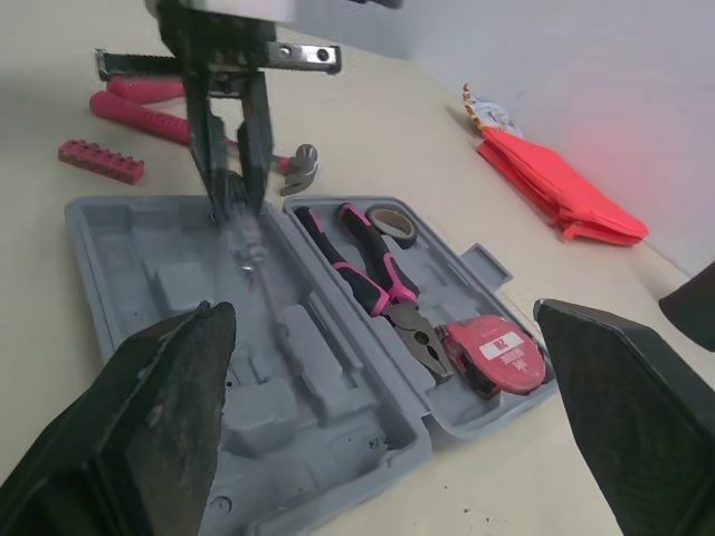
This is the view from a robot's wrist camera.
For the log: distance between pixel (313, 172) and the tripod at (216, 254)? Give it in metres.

Not found

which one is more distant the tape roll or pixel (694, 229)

Pixel (694, 229)

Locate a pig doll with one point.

Not in the image

